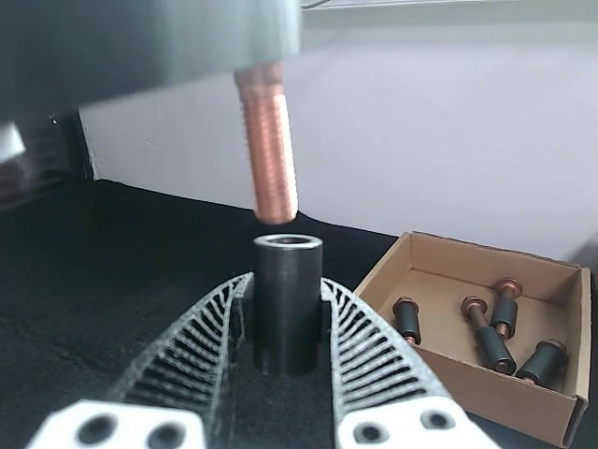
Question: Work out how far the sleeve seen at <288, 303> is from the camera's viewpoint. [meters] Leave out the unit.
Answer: 0.119

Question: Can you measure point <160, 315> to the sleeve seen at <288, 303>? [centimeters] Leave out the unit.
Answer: 28.7

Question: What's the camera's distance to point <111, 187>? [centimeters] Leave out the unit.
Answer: 71.3

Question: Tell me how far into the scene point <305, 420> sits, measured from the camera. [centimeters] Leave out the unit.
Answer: 27.0

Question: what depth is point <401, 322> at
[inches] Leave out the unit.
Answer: 12.8

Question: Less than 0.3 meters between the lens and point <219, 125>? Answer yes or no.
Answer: no

